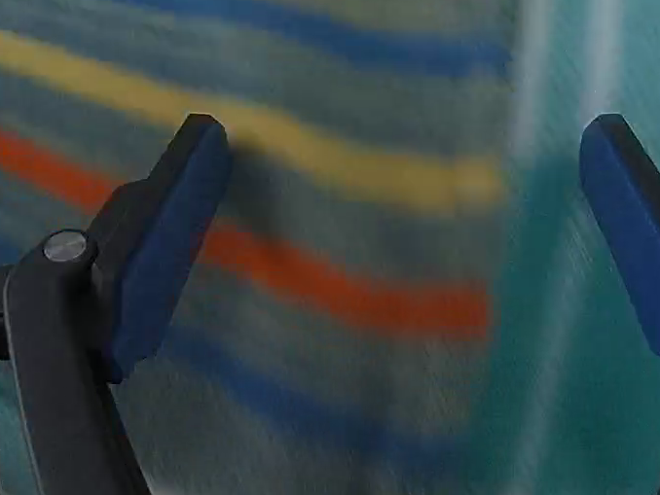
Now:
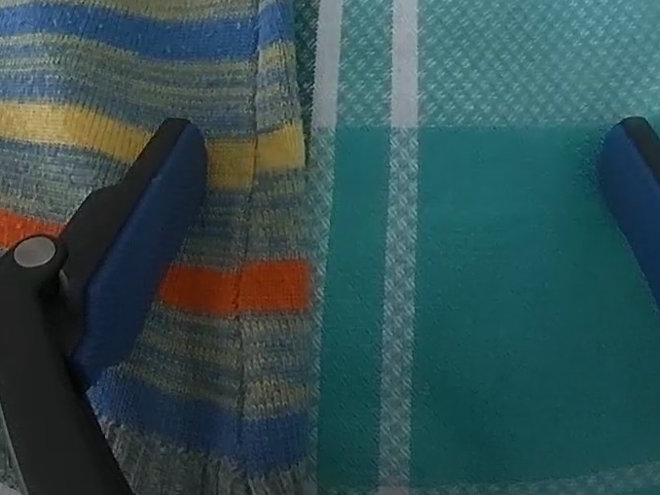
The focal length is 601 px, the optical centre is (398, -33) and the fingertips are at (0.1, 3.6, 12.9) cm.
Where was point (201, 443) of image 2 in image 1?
[365, 451]
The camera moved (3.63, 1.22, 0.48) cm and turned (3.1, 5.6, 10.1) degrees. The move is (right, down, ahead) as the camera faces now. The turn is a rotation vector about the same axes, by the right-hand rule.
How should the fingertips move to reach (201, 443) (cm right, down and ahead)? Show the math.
In image 1: (365, 451)
Lens distortion: too large to triangulate
Depth ~ 7.8 cm
Right of the camera ~ -3.5 cm
Down from the camera ~ 8.6 cm
From the fingertips = (right, down, depth) - fingertips = (-3.5, 8.6, 7.8) - (0.1, 3.6, 12.9) = (-3.6, 5.0, -5.1) cm
Between the fingers? no
